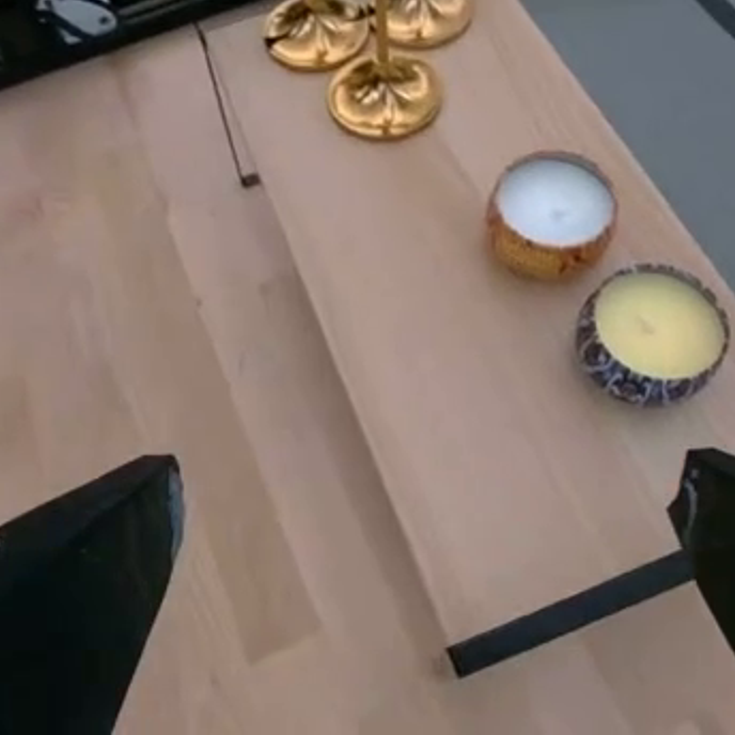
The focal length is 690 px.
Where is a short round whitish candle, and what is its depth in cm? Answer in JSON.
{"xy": [552, 208], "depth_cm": 32.8}
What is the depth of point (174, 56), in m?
0.655
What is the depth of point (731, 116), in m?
1.662
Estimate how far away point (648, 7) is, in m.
1.850
